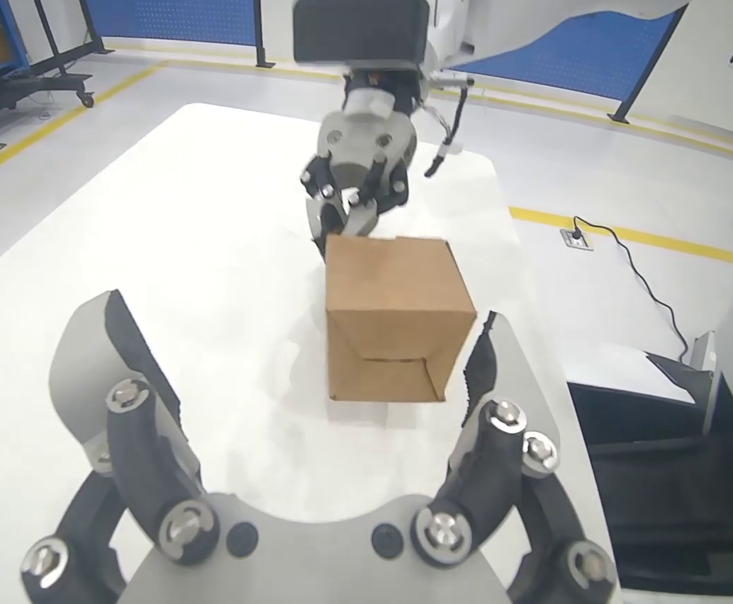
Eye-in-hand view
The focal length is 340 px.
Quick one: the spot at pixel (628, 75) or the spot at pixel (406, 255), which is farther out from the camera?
The spot at pixel (628, 75).
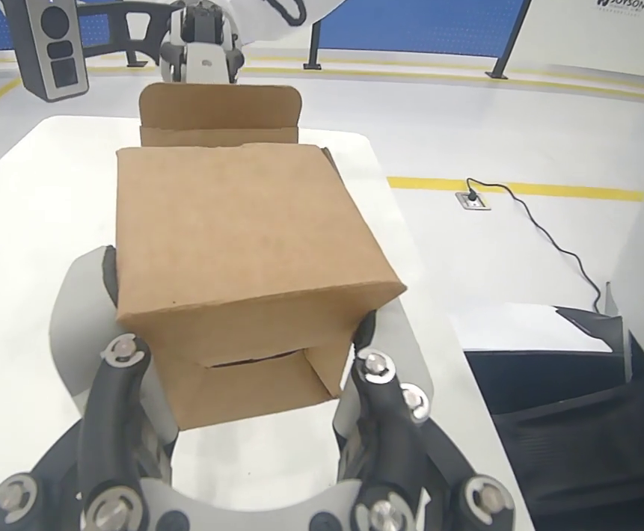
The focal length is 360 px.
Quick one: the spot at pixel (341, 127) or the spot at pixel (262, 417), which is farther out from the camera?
The spot at pixel (341, 127).
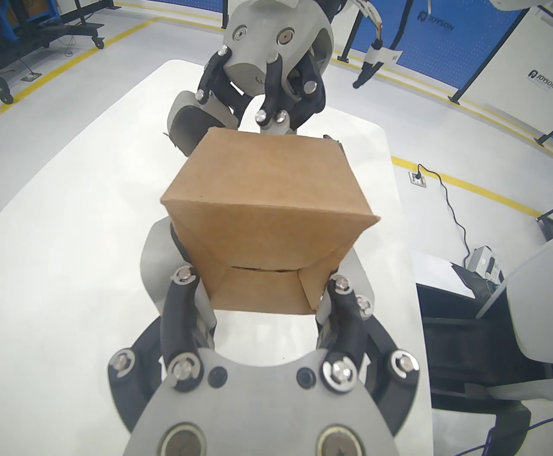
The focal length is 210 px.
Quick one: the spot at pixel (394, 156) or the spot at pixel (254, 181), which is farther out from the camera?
The spot at pixel (394, 156).
